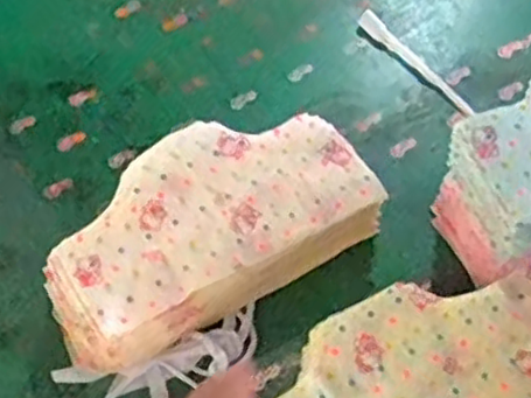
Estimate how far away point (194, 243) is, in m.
0.73
